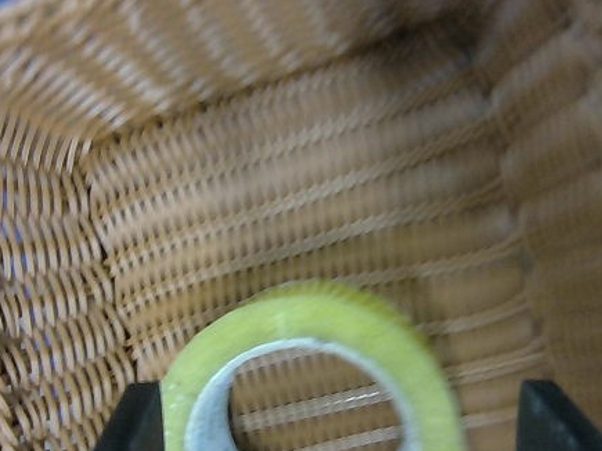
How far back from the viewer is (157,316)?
0.279 m

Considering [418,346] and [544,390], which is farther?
[418,346]

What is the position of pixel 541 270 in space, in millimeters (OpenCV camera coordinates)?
(90, 17, 244)

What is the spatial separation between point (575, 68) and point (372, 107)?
0.254 feet

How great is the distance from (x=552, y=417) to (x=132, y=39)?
0.593 ft

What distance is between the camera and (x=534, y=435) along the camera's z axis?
136mm

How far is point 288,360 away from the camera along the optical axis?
268 millimetres

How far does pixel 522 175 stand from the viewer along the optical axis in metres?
0.242

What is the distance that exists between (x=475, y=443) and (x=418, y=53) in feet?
0.512

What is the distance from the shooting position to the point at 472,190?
9.93 inches

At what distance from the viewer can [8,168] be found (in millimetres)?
255

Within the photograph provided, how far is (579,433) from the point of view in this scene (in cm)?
11.9

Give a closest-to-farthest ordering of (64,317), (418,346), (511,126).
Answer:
1. (418,346)
2. (511,126)
3. (64,317)

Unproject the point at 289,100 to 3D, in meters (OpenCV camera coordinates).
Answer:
(-0.005, -0.051, 0.267)

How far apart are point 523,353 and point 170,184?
0.159 m

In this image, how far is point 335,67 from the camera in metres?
0.264

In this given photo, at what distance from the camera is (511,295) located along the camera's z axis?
0.250m

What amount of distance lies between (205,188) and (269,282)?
0.158ft

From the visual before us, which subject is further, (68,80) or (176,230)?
(176,230)

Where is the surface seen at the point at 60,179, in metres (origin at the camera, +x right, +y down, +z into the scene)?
(-0.104, -0.020, 0.279)

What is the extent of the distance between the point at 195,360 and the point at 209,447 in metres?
0.044

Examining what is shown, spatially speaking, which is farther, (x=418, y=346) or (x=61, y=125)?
(x=61, y=125)

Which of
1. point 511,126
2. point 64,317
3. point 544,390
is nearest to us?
point 544,390
